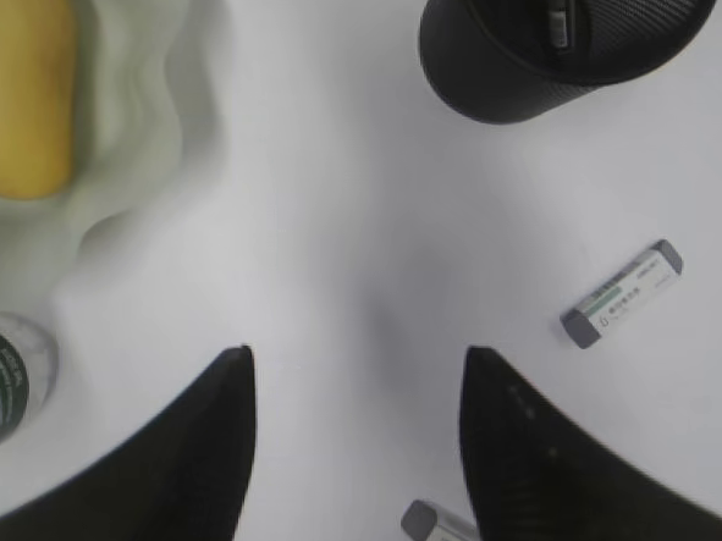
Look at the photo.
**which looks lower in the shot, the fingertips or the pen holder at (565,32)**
The fingertips.

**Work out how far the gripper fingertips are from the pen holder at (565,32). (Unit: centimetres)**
Around 19cm.

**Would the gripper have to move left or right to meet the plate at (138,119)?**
Left.

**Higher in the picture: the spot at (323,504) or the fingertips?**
The fingertips.

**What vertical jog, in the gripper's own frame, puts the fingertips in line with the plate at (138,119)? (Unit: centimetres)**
3cm up.

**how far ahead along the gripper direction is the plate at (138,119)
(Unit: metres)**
Around 0.15m.

